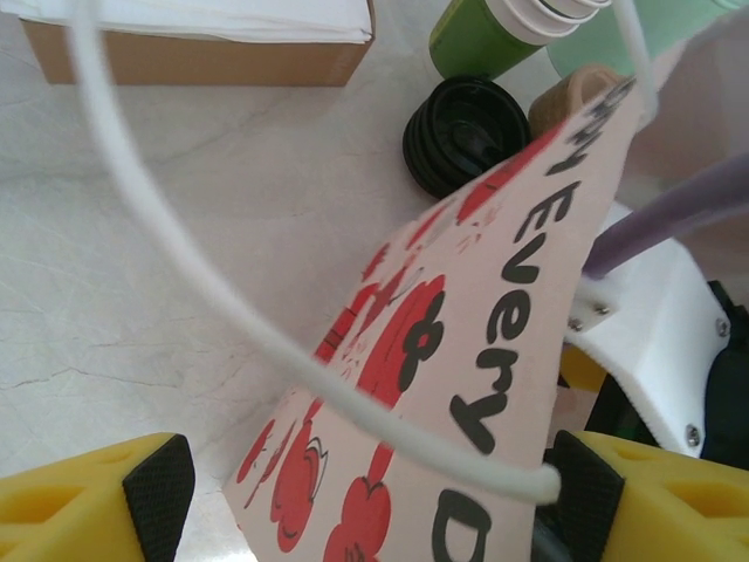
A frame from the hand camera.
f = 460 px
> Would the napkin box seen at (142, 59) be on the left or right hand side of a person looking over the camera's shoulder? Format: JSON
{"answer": "left"}
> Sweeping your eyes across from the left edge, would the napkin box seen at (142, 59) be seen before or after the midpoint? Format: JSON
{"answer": "before"}
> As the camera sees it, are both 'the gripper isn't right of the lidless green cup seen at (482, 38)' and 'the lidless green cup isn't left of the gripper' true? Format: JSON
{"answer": "yes"}
